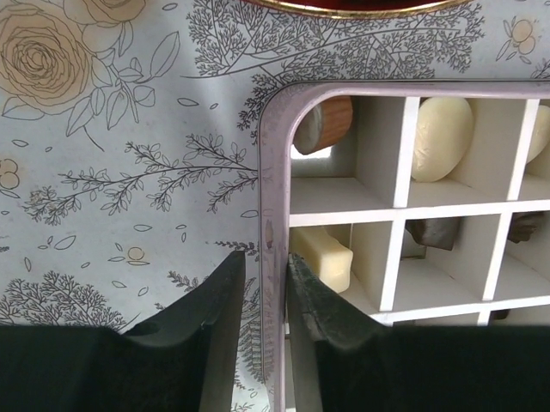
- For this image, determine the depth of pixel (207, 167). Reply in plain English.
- In this image, the depth of pixel (207, 167) is roughly 169 millimetres.
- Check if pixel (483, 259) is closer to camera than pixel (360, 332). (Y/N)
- N
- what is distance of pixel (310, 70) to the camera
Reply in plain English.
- Pixel (310, 70) appears at a camera distance of 163 millimetres.
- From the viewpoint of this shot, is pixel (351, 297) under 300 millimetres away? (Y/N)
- Y
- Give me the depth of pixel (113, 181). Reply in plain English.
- The estimated depth of pixel (113, 181) from the camera is 164 millimetres.
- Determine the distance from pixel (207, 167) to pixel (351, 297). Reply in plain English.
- Measured point to point, pixel (207, 167) and pixel (351, 297) are 86 millimetres apart.
